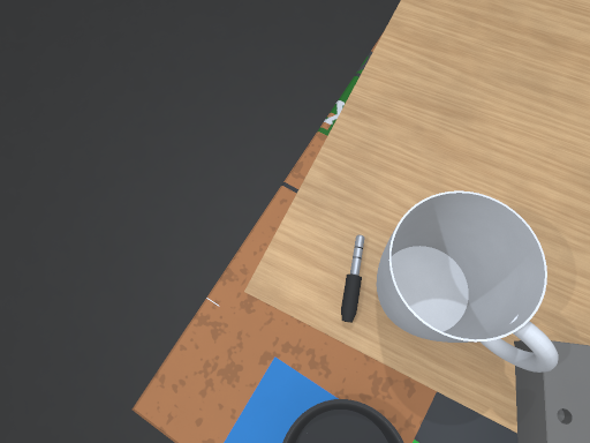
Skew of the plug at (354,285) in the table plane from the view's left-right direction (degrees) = 79 deg
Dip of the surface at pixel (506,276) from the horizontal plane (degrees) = 88 deg
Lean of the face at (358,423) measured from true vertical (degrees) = 90 deg
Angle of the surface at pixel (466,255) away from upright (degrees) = 7 deg
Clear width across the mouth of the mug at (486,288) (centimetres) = 7.3 centimeters
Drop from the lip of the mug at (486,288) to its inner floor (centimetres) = 8.7 centimeters
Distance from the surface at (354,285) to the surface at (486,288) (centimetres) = 8.4 centimeters
